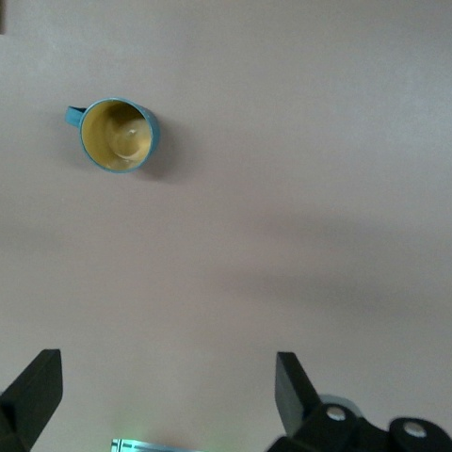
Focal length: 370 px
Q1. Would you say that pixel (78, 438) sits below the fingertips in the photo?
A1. Yes.

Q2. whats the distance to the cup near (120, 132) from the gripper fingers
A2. 38.8 centimetres.

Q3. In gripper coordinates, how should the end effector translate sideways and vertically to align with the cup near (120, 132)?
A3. Left 8.9 centimetres, up 14.9 centimetres.

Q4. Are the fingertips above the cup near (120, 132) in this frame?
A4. No.

